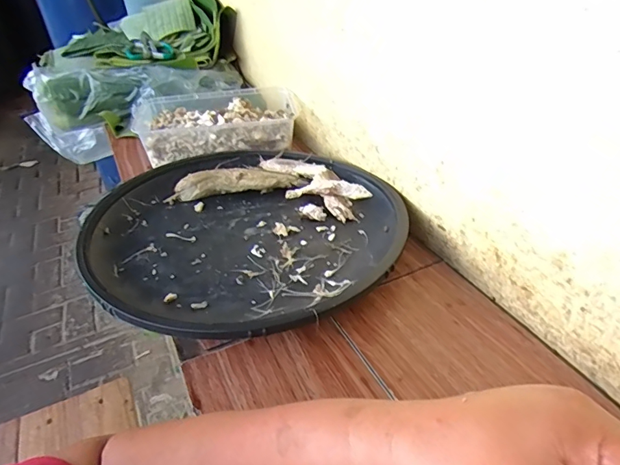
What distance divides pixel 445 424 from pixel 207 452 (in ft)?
0.453

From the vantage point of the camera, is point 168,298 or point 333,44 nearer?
point 168,298

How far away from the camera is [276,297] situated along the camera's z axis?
0.443 meters

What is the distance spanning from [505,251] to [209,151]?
0.458 meters

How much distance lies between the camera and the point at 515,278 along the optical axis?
0.438 meters

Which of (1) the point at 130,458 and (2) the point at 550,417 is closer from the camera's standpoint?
(2) the point at 550,417

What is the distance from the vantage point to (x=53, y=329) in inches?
57.42

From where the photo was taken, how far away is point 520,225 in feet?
1.352

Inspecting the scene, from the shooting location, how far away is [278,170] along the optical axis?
2.114 feet

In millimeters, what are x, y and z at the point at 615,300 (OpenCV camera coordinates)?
(235, 52, 352)

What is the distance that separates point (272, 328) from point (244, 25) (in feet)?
2.460

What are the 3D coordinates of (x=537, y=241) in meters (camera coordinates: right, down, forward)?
(0.201, 0.008, 0.403)

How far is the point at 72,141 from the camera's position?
1075 mm

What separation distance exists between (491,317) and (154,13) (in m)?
1.012

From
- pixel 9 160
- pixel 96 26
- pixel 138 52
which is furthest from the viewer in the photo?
pixel 9 160

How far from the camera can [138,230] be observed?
54.6cm

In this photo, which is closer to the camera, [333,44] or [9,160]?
[333,44]

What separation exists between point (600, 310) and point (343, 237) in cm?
26.0

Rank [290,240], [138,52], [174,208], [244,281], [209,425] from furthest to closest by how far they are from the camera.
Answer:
1. [138,52]
2. [174,208]
3. [290,240]
4. [244,281]
5. [209,425]

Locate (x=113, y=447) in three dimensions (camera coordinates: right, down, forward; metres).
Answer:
(-0.129, 0.141, 0.293)

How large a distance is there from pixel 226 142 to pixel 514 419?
597 mm

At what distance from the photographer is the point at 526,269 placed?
1.380 ft

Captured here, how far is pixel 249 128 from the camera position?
0.707 meters
